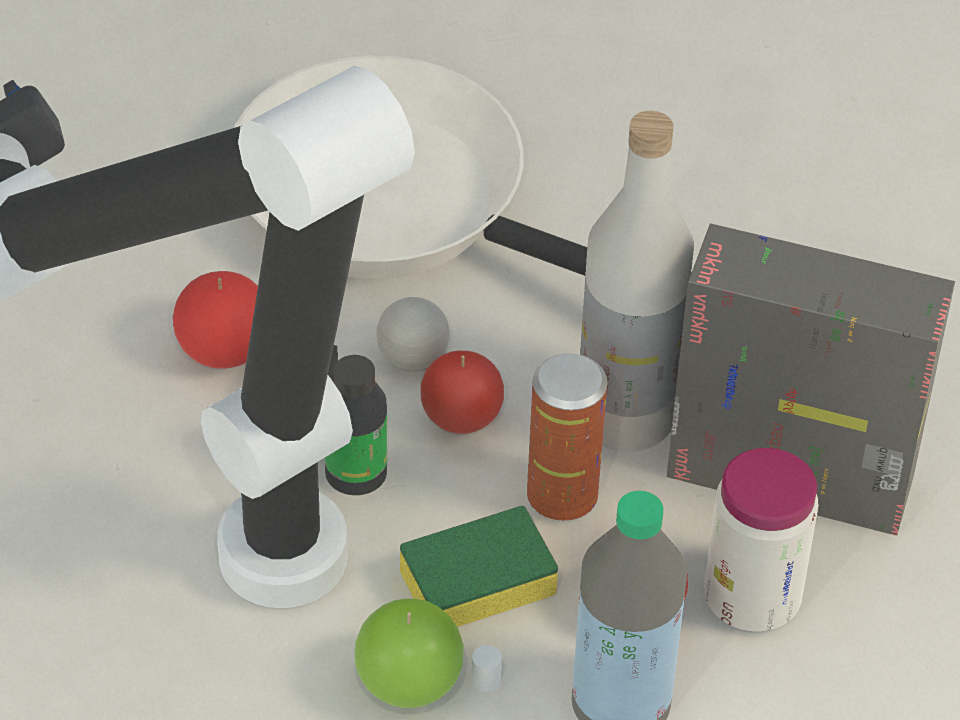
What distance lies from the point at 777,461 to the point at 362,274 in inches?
16.93

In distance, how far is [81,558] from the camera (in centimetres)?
202.5

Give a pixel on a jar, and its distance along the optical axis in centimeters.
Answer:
(761, 539), 190.9 centimeters

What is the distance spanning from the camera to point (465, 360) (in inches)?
82.05

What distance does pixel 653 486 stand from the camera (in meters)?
2.081

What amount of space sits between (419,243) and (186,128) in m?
0.239

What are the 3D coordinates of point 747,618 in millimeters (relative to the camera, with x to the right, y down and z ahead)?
(190, 183, 1976)

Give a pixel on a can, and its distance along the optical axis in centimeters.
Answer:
(566, 436), 198.0 centimeters

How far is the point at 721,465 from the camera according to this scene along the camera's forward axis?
205.8 cm

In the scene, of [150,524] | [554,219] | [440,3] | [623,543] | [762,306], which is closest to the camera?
[623,543]

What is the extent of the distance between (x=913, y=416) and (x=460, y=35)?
2.122 ft

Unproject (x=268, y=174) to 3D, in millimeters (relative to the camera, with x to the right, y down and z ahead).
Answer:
(-124, -109, 1638)

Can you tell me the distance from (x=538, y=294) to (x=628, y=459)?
0.597ft

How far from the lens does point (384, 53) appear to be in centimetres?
239.9

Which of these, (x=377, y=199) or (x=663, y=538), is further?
(x=377, y=199)

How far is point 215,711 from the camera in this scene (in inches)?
76.28

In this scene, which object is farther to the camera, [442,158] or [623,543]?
[442,158]

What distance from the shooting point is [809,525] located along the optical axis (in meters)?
1.918

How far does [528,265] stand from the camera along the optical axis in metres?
2.232
